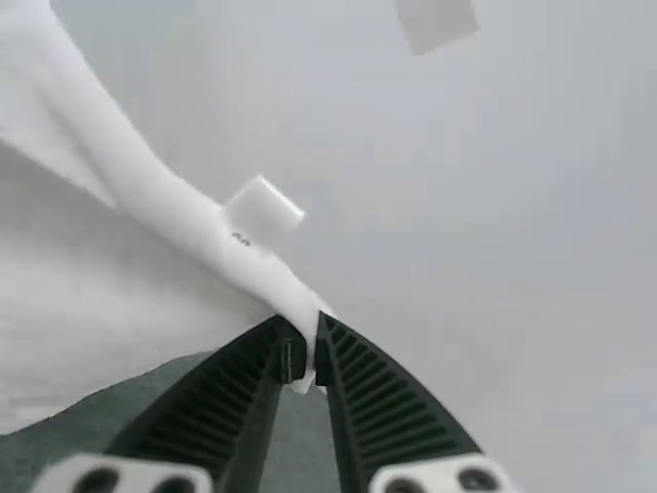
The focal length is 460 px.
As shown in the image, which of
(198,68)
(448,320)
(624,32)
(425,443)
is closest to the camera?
(425,443)

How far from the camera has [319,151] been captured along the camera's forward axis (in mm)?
499

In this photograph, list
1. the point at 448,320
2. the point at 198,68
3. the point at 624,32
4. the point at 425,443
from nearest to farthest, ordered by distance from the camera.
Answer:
1. the point at 425,443
2. the point at 624,32
3. the point at 198,68
4. the point at 448,320

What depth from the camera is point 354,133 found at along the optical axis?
0.485m

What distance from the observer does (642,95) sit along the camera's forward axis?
1.340ft

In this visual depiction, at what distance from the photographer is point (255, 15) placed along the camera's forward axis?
1.462ft

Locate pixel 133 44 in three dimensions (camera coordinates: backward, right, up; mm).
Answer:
(-473, -209, 206)

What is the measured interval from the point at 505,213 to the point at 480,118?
0.105 meters

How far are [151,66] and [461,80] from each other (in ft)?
1.034

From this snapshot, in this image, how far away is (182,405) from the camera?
0.091m

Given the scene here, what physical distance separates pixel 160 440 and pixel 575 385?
1.990 feet

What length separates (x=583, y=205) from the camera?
0.472m

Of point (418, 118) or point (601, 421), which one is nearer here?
point (418, 118)

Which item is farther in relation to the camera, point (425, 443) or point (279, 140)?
point (279, 140)

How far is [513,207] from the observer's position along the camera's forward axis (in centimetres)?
48.8

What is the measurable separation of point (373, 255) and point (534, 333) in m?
0.215

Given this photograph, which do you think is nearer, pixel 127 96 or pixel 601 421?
pixel 127 96

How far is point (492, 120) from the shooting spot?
17.78 inches

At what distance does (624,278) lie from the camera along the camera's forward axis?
499 mm

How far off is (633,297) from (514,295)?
12.1cm

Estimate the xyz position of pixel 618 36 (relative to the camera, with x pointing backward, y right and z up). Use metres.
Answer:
(-0.393, 0.238, 0.179)

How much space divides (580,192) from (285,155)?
0.307 meters

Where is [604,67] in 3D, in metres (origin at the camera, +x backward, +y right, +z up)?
(-0.407, 0.233, 0.158)
